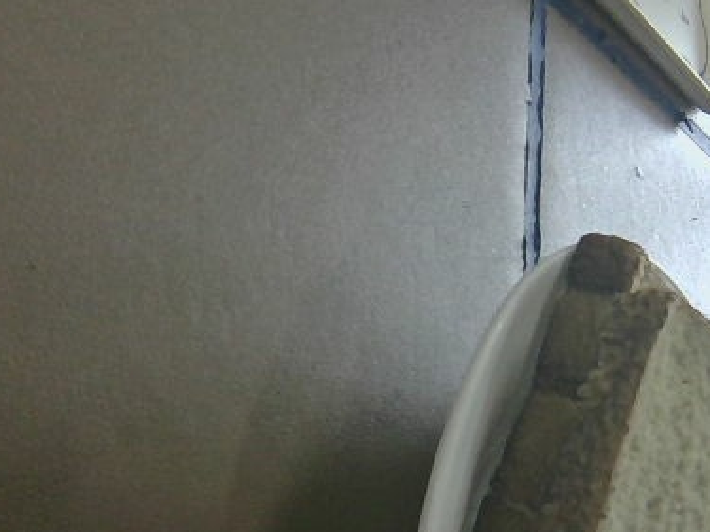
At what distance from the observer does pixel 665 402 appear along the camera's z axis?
0.174 metres

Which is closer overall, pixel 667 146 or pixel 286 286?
pixel 286 286

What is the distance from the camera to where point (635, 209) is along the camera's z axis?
0.328 metres

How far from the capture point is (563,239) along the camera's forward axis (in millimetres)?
282

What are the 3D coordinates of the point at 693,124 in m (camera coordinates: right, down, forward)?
(0.153, -0.064, 0.388)

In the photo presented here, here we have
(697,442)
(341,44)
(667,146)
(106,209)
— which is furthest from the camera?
(667,146)

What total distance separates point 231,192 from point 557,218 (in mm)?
136

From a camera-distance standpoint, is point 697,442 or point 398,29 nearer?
point 697,442

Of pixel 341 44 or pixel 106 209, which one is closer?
pixel 106 209

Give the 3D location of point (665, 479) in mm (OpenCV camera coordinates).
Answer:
(62, 43, 174)

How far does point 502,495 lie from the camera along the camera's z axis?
171 mm

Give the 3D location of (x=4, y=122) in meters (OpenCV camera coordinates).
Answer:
(-0.056, -0.023, 0.143)

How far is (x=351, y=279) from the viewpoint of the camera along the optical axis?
20.2cm

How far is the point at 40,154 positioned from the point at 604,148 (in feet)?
0.722

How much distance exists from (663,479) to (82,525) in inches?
4.30

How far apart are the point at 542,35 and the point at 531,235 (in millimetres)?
71

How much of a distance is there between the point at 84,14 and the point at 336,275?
0.076m

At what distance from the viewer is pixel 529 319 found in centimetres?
18.3

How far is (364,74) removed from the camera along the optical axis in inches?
8.41

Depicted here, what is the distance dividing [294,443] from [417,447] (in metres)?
0.042

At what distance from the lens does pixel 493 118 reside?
0.845ft

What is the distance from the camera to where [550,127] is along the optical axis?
284mm

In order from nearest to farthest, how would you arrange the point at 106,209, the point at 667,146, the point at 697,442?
the point at 106,209 < the point at 697,442 < the point at 667,146
